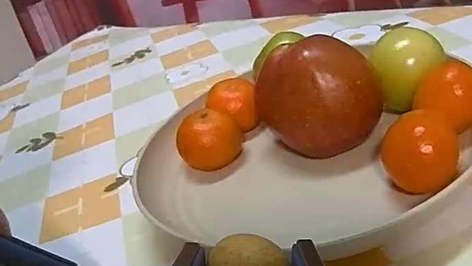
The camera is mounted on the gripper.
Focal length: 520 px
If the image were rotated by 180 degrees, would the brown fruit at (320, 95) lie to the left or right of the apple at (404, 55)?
right
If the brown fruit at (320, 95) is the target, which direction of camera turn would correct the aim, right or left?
right
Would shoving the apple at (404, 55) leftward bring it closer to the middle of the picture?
yes
